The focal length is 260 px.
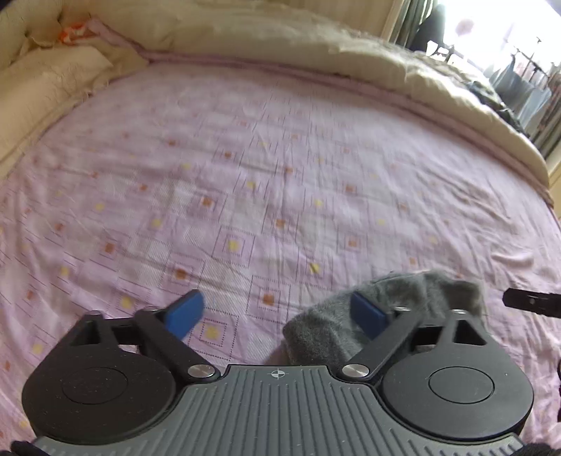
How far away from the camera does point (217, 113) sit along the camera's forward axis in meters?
0.379

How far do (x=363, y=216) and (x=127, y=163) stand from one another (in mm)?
303

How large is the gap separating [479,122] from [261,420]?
0.848m

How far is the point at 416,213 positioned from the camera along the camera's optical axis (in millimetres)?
325

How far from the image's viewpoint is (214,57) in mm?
505

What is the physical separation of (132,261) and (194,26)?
0.597 metres

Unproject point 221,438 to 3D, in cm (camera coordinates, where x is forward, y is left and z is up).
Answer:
(4.0, 1.1, -4.1)

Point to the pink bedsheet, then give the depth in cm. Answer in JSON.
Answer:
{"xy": [263, 158], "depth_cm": 32.8}

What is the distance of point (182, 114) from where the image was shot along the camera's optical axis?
36.4 centimetres

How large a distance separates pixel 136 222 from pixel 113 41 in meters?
0.601

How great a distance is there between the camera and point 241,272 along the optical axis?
0.761 feet

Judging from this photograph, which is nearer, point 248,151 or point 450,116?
point 248,151

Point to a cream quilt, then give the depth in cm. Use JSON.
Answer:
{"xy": [281, 39], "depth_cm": 47.8}

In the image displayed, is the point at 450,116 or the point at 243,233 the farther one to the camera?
the point at 450,116

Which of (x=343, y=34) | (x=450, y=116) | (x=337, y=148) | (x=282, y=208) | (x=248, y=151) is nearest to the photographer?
(x=282, y=208)

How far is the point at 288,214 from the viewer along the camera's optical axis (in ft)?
0.923

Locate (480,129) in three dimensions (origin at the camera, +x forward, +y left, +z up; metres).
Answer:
(0.544, -0.594, 0.310)

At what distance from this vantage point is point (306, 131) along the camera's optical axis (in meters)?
0.388

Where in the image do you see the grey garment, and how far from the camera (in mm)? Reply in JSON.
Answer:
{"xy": [414, 298], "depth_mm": 214}

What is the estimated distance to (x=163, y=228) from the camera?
0.242m
